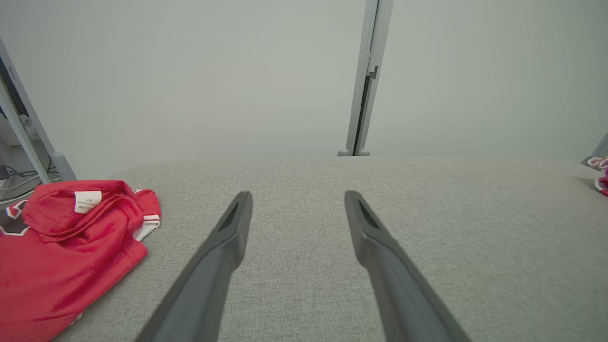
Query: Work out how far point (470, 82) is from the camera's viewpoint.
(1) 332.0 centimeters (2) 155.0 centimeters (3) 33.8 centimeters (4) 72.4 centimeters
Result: 4
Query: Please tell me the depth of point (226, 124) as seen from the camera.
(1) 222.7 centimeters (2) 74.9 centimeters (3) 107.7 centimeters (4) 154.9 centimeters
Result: 2
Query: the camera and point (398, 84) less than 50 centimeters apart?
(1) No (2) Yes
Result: 1
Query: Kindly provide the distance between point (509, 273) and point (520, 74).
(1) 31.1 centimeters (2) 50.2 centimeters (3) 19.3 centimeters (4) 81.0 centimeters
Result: 4
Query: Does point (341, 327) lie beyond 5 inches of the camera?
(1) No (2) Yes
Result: 2
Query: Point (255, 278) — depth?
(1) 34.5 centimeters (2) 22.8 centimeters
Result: 2
